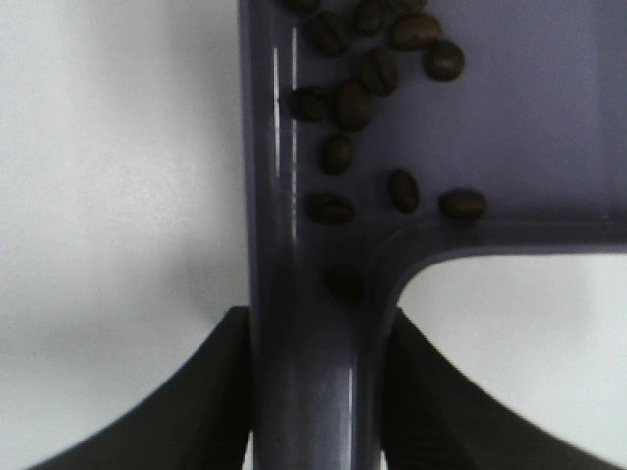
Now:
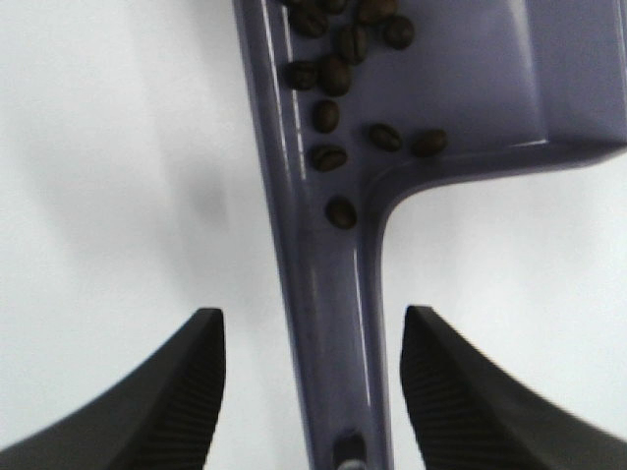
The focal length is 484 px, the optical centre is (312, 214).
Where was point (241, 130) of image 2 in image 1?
[226, 163]
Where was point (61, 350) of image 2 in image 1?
out of view
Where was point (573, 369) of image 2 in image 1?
hidden
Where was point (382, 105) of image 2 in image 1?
[405, 150]
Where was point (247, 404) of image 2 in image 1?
out of view
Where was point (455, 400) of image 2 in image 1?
on the gripper
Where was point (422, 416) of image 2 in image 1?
on the gripper
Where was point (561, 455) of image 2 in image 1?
on the gripper
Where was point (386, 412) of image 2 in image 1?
out of view
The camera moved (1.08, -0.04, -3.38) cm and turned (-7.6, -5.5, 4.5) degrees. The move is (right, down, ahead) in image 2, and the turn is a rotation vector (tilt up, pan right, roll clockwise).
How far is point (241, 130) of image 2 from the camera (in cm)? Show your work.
Same point in image 1: (226, 163)
Lens distortion: small
Corrected for the turn = (226, 163) rotated by (7.6, 5.5, -4.5) degrees = (266, 103)
Parallax in y = 103 - 130 = -27 px
Pixels from centre = 103 - 214 = -111 px
Depth = (focal length × move down - pixels from centre × move ahead) / parallax = (484 × (-0.04) - (-111) × (-3.38)) / (-27) = (-19.36 - 375.18) / (-27) = -394.54 / (-27) = 14.6 cm
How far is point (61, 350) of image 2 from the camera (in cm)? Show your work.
Same point in image 1: out of view, so can't triangulate
Depth by eye ≈ 16.6 cm
